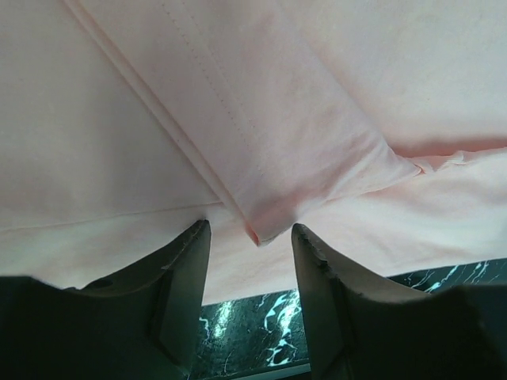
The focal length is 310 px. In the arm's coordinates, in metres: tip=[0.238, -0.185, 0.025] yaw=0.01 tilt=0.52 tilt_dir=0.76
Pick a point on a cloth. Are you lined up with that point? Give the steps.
Cloth: at (155, 116)
Spot straight below the gripper: (245, 224)
Error right in the image ≈ -0.034 m
Error up in the image ≈ 0.055 m
Image right, in the arm's axes = (cos(yaw), sin(yaw)) = (cos(0.01), sin(0.01)) = (1.000, 0.010)
Image up, in the arm's axes = (-sin(yaw), cos(yaw)) = (-0.010, 1.000)
Move = error right × image right + error up × image up = -0.034 × (1.000, 0.010) + 0.055 × (-0.010, 1.000) = (-0.035, 0.055) m
Goal = tip + move = (0.238, -0.185) + (-0.035, 0.055) = (0.203, -0.130) m
Distance to move = √((-0.035)² + 0.055²) = 0.065 m
Lined up (within 0.02 m)? 0.065 ≥ 0.02, so no
